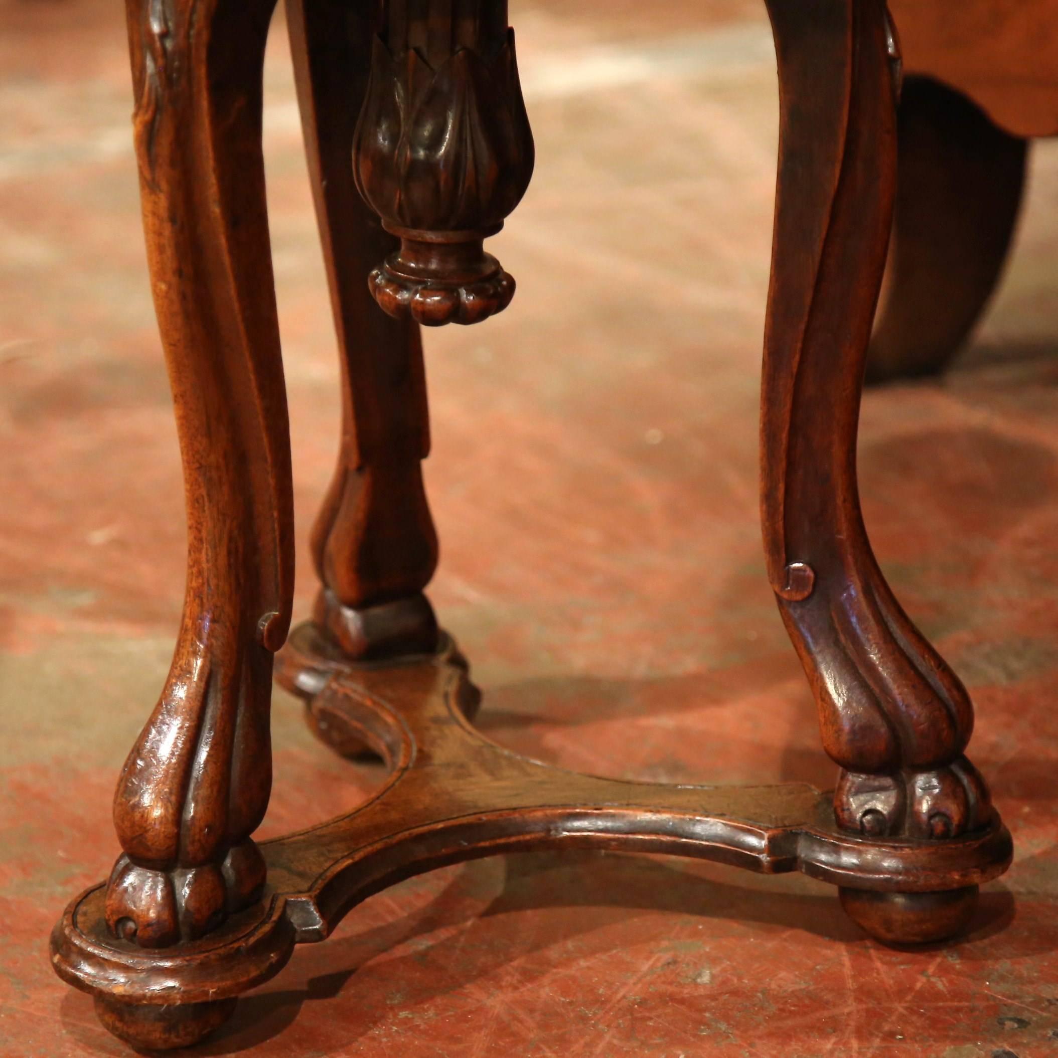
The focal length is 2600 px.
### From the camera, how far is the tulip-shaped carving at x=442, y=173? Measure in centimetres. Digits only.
107.2

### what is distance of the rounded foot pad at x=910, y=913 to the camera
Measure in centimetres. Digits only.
113.6

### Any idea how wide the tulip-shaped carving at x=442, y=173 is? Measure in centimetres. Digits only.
7.3

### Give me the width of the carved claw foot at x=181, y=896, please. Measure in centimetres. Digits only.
6.6

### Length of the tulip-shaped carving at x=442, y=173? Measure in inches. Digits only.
4.8

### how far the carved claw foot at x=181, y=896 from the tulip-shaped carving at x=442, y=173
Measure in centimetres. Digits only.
31.5

